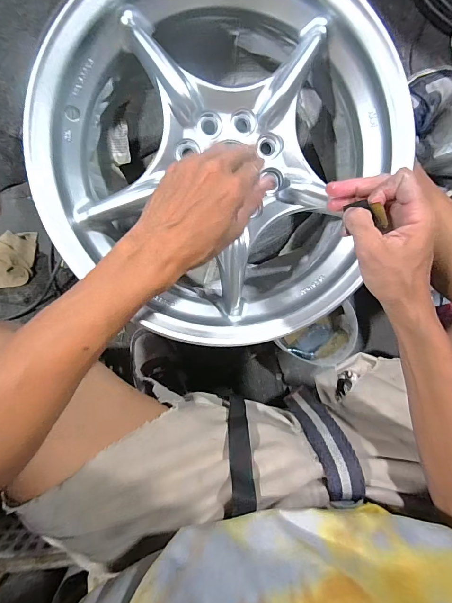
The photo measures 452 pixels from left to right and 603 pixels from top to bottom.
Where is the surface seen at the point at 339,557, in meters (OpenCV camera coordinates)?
(0.090, 0.200, 0.272)

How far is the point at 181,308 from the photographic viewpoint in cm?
40.6

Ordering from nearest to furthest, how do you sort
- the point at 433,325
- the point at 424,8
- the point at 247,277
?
the point at 433,325 < the point at 247,277 < the point at 424,8

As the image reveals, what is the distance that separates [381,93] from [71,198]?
0.361 meters

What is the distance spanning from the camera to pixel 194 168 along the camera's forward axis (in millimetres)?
269

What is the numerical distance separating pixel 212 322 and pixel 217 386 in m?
0.300

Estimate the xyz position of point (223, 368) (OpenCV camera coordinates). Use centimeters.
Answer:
(-0.6, 13.2, 67.5)

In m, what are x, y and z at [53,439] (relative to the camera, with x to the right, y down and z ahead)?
(-0.154, 0.122, 0.307)

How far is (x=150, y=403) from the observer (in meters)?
0.396

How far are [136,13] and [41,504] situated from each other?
0.472 metres

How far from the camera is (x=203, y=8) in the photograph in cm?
34.1

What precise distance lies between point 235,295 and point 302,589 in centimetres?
26.1

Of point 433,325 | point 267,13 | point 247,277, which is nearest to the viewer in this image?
point 433,325

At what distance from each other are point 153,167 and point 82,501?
0.328 metres

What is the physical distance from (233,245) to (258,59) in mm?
277

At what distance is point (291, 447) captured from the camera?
36.8 cm

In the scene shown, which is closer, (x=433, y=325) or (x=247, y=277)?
(x=433, y=325)

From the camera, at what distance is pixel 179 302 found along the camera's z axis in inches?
16.18

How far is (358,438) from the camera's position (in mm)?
393

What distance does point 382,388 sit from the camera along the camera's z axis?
45.1cm

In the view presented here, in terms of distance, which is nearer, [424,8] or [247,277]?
[247,277]

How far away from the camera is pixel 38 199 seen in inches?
13.22

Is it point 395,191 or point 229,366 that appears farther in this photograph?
point 229,366
